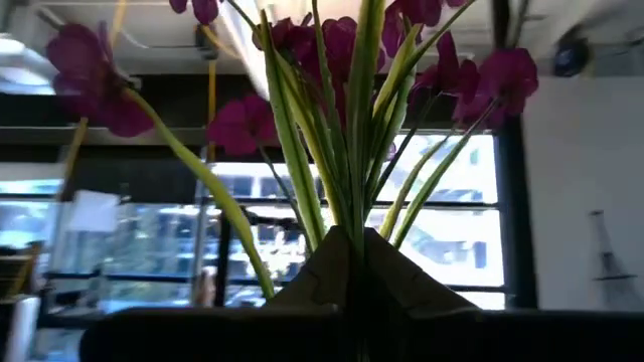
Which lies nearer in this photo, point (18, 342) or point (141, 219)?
point (18, 342)

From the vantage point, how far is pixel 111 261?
106.57 inches

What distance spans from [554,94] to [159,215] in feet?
11.525

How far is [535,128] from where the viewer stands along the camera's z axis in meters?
2.716

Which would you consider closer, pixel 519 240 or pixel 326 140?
pixel 326 140

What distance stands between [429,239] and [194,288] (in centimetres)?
195.5

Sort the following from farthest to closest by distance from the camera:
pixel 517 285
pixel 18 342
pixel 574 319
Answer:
1. pixel 18 342
2. pixel 517 285
3. pixel 574 319

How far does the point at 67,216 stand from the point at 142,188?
0.594 meters

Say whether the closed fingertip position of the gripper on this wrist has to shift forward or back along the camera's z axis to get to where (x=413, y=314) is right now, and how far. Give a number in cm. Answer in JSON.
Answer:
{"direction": "back", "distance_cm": 5.2}

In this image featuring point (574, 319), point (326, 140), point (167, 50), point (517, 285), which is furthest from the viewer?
point (167, 50)

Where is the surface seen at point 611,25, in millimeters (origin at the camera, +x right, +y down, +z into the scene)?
(2105, -1166, 2380)

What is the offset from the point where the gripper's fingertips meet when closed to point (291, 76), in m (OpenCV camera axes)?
(-0.022, -0.057, 0.006)

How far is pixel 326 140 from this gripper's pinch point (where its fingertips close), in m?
0.035

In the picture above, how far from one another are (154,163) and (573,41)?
11.726 ft

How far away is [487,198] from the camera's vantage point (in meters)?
2.653

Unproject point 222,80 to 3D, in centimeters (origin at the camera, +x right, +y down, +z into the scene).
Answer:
(-85.9, -86.6, 273.1)

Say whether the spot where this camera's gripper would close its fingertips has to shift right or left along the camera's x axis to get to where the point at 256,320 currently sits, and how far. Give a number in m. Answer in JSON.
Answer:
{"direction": "left", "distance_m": 0.018}

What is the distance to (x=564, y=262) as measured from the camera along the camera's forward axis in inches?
101.19

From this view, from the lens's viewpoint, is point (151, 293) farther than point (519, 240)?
Yes

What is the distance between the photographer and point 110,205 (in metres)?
2.677

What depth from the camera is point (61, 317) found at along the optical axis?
186.5cm

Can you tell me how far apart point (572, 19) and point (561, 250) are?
5.721ft

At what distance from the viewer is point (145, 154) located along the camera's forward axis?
287.0 centimetres

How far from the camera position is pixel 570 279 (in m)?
2.550

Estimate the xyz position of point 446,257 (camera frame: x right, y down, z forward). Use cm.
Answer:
(95.1, 58.1, 255.6)

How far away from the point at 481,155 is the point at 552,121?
65.7 centimetres

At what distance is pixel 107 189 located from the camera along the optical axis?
9.210ft
